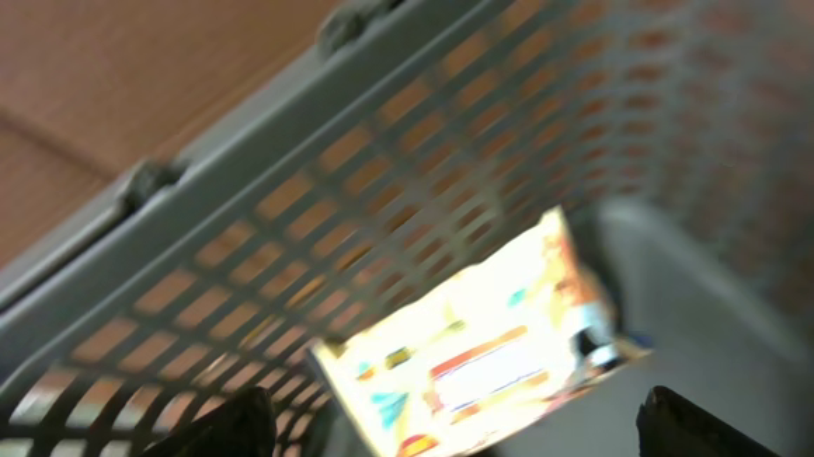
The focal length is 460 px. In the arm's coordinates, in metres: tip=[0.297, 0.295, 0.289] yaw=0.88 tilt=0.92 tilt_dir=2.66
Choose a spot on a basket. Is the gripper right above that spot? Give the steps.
Basket: pixel (491, 110)
Going straight down, the gripper lands at: (544, 451)
Gap right in the image ≈ -0.003 m
Gap up in the image ≈ 0.164 m
Image right, in the arm's axes = (cos(yaw), sin(yaw)) = (cos(0.88), sin(0.88)) = (0.637, 0.771)
Image up, in the arm's axes = (-sin(yaw), cos(yaw)) = (-0.771, 0.637)
Move = gap right × image right + gap up × image up = -0.003 × (0.637, 0.771) + 0.164 × (-0.771, 0.637) = (-0.128, 0.102) m
Target = tip + move = (0.297, 0.295) + (-0.128, 0.102) = (0.169, 0.397) m
Length of the move = √((-0.128)² + 0.102²) = 0.164 m
Lined up (within 0.02 m)? 0.164 ≥ 0.02, so no
